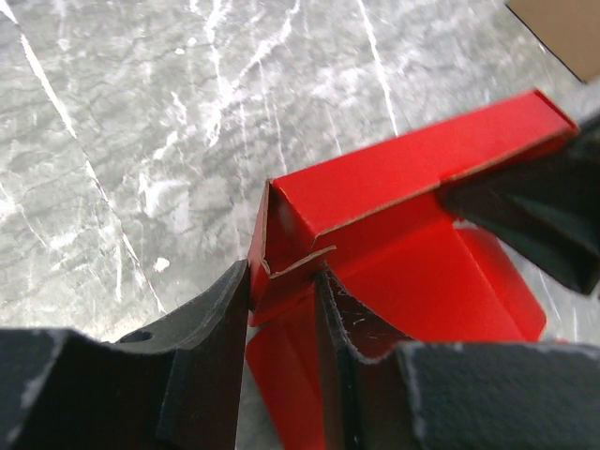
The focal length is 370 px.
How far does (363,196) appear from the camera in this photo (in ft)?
0.41

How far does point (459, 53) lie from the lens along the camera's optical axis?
26.4cm

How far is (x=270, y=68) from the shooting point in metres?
0.22

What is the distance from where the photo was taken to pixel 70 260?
6.23 inches

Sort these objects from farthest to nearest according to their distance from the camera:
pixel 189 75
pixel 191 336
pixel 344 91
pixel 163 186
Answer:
pixel 344 91 > pixel 189 75 > pixel 163 186 > pixel 191 336

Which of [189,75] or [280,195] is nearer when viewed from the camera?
[280,195]

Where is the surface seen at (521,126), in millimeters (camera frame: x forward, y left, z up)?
(139, -85, 39)

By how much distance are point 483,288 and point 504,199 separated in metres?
0.05

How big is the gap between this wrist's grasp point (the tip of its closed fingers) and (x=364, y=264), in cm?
5.8

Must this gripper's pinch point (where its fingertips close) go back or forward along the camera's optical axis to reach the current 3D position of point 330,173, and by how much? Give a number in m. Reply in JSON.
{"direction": "back", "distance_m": 0.021}

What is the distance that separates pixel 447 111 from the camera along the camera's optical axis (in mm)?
243

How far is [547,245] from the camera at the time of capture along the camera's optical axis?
168 millimetres

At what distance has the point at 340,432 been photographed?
60 mm

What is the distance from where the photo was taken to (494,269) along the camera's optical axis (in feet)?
0.67

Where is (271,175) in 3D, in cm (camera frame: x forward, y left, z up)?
(19.5, 1.5, 2.7)

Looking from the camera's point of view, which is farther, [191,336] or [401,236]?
[401,236]

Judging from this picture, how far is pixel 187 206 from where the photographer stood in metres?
0.18

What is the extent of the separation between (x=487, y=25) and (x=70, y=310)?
13.23 inches

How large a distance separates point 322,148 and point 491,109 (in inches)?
3.59

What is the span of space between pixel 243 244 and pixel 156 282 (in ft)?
0.14

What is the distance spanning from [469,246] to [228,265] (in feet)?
0.44

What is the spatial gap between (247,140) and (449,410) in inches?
7.24

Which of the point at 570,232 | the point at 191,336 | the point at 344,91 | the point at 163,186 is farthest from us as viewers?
the point at 344,91

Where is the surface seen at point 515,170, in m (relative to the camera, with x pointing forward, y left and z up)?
(0.161, -0.096, 0.025)

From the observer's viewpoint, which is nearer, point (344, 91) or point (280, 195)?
point (280, 195)

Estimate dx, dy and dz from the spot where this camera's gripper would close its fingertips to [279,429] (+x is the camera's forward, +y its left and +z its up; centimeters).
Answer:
(0.7, 0.2, -6.9)

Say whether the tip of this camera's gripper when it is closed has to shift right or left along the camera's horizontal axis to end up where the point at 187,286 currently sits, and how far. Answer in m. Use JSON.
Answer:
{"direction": "left", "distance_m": 0.045}
